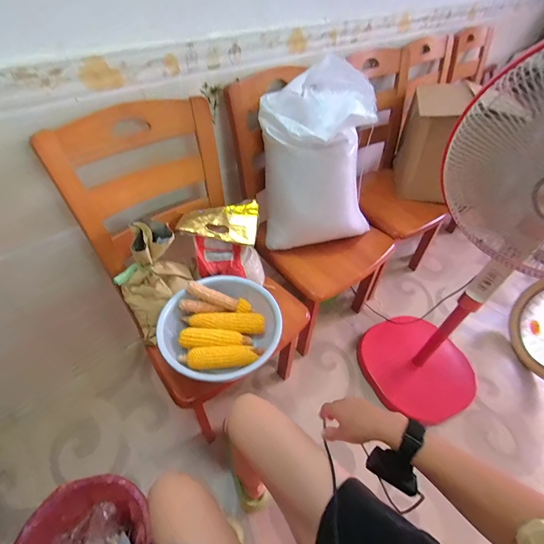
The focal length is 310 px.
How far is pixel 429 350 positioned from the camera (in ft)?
4.092

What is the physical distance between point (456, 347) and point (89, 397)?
1363 millimetres

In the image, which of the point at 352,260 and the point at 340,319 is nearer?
the point at 352,260

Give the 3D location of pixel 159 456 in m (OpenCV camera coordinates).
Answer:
(-0.379, 0.619, 1.057)

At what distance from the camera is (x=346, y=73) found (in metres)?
0.887

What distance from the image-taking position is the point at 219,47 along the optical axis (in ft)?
2.624

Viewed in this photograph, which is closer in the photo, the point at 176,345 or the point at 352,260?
the point at 176,345

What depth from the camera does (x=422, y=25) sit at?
1303 millimetres

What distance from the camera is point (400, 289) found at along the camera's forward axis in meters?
1.493

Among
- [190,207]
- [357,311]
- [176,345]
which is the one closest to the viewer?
[176,345]

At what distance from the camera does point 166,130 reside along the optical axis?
0.777 metres

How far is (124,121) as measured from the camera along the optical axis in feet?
2.334

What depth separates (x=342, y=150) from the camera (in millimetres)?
900

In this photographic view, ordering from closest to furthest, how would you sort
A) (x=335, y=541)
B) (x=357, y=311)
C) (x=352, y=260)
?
(x=335, y=541) < (x=352, y=260) < (x=357, y=311)

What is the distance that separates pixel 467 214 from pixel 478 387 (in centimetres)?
84.7

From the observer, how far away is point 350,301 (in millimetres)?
1421

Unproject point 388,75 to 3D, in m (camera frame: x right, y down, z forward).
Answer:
(0.464, -0.785, 1.255)

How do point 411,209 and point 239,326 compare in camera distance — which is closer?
point 239,326

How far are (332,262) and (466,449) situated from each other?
0.772m

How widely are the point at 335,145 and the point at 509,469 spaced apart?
116.0cm

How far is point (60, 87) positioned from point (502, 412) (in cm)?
162.1

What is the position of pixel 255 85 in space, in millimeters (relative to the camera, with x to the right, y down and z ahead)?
(-45, -511, 864)

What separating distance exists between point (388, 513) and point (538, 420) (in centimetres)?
102.9
